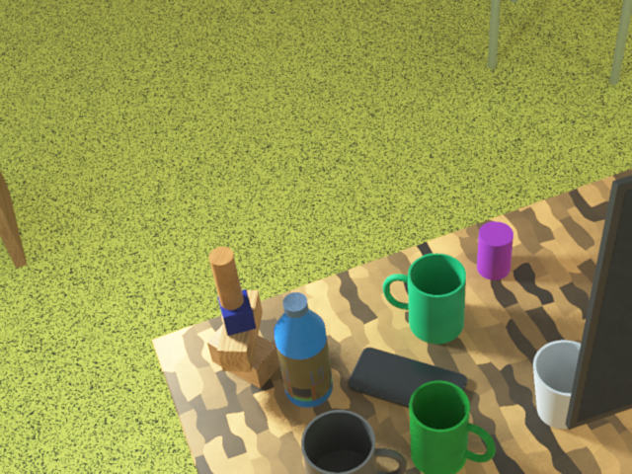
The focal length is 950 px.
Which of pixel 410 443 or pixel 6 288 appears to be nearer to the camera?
pixel 410 443

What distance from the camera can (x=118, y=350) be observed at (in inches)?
94.14

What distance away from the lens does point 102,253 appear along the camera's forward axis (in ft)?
8.618

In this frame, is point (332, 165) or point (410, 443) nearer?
point (410, 443)

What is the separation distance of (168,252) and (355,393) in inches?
56.32

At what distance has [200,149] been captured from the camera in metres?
2.889

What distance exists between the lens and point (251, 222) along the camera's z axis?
2.658m

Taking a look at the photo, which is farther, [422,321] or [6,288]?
[6,288]

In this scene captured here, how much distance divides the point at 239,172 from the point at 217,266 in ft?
5.489

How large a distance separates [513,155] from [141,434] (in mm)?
1318

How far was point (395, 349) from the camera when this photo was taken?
130.7 centimetres

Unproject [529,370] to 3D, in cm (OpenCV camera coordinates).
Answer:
(28.5, 17.8, 126.4)

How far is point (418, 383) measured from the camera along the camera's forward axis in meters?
1.255

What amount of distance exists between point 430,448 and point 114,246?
1.685 metres

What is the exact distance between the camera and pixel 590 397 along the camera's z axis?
1.013 metres

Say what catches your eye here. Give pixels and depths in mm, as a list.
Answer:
- mug (429, 309): 1255 mm
- block (239, 317): 1210 mm
- phone (396, 376): 1266 mm
- cylinder (495, 250): 1328 mm

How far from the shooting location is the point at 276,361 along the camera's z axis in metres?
1.292

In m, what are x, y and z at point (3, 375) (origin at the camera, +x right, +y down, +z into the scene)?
(-0.780, 0.346, 2.368)
